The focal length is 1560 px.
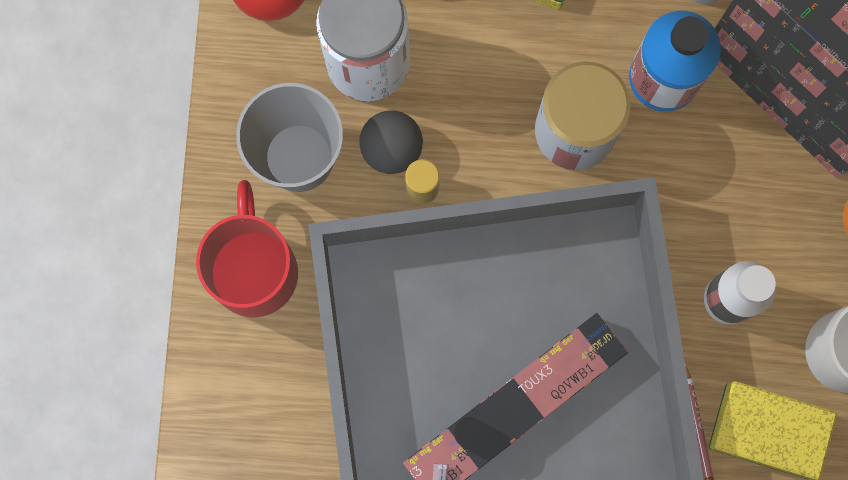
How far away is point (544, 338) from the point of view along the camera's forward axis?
1.394m

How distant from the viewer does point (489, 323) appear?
54.95 inches

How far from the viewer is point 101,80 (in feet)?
7.339

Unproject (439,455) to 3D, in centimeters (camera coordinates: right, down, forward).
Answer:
(1.3, 18.5, 134.5)

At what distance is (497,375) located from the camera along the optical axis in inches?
54.69

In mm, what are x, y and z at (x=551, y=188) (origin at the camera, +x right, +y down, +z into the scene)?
(116, -47, 1416)

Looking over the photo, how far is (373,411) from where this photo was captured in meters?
1.385

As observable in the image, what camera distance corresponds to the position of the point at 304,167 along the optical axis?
4.645ft

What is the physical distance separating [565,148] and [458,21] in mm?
182

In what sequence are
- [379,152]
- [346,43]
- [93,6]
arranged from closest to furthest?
[346,43]
[379,152]
[93,6]

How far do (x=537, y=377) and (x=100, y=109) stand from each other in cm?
108.4

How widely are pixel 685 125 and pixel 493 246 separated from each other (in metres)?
0.208

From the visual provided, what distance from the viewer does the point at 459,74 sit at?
1.432 metres

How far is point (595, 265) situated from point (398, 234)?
0.179 meters

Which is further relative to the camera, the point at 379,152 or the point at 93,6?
the point at 93,6

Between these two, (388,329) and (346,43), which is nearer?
(346,43)

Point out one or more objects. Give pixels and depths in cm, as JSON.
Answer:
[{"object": "pen", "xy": [699, 431], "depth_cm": 137.6}, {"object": "box", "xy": [524, 400], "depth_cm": 135.1}]

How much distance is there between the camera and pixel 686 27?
1.290 metres
